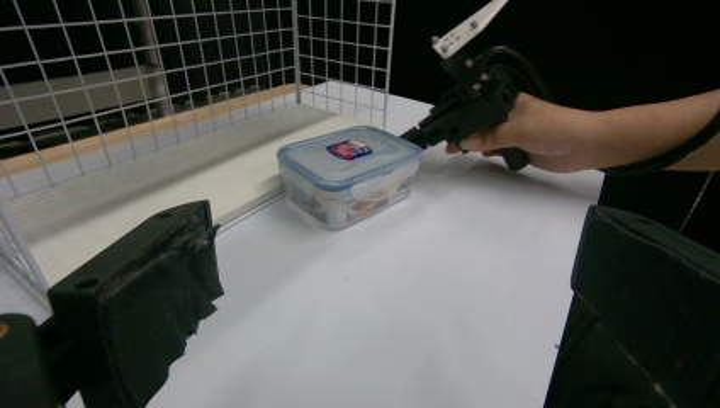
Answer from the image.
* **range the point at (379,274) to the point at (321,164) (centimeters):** 11.0
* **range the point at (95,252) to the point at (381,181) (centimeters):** 22.6
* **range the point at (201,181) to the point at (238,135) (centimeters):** 11.5
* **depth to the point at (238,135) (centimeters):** 45.3
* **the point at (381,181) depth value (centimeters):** 32.9
